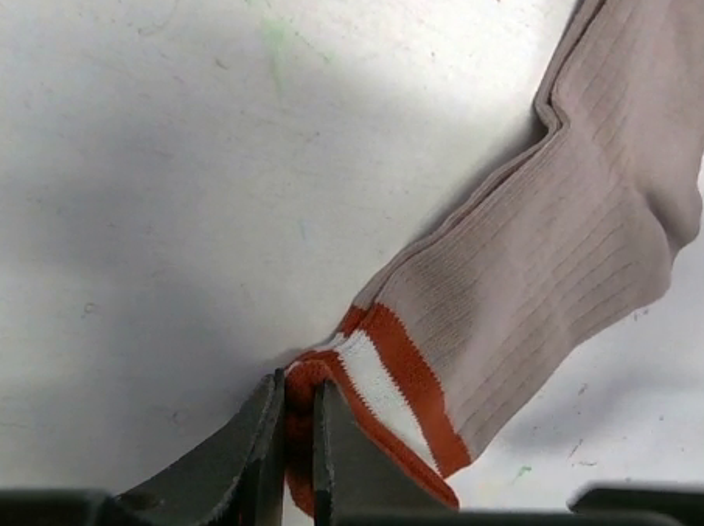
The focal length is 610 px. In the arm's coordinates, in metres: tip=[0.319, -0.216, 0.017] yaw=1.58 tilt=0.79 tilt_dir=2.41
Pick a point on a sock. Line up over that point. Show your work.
Sock: pixel (566, 241)
Going straight down, the gripper lands at: (288, 380)
Error right in the picture ≈ 0.096 m
Error up in the picture ≈ 0.027 m
Picture right, in the arm's axes = (cos(yaw), sin(yaw)) = (cos(1.58), sin(1.58)) = (-0.009, 1.000)
Picture up, in the arm's axes = (-sin(yaw), cos(yaw)) = (-1.000, -0.009)
Move = error right * picture right + error up * picture up = 0.096 * (-0.009, 1.000) + 0.027 * (-1.000, -0.009) = (-0.028, 0.096) m
New position = tip + move = (0.319, -0.216) + (-0.028, 0.096) = (0.291, -0.120) m
Length of the move = sqrt((-0.028)^2 + 0.096^2) = 0.100 m
Lined up to begin with (within 0.02 m)? 0.100 >= 0.02, so no
